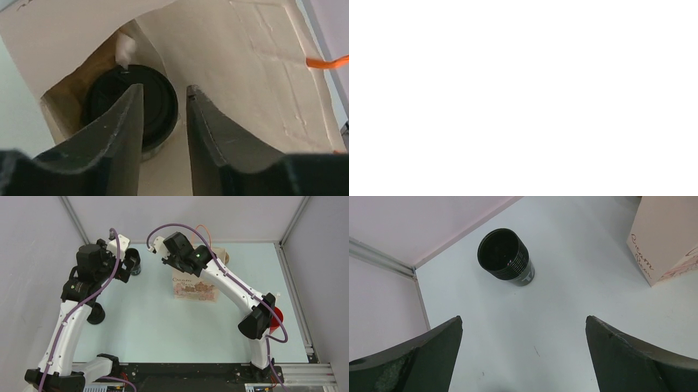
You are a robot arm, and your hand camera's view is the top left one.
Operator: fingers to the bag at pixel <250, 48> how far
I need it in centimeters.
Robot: 10.7
